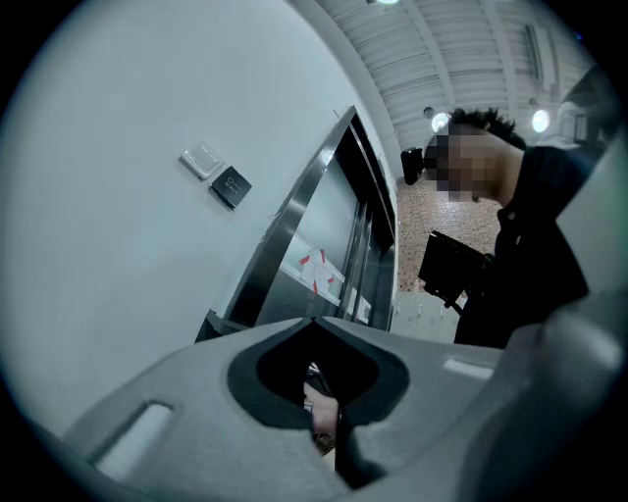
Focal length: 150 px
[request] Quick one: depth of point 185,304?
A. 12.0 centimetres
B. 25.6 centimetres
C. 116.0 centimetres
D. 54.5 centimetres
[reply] B
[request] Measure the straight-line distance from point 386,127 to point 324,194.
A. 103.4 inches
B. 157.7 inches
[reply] B
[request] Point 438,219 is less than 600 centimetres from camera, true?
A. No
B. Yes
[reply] B
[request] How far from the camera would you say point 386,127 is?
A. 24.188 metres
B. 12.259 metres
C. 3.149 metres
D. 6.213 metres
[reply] C
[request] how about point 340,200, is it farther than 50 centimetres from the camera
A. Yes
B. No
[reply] A
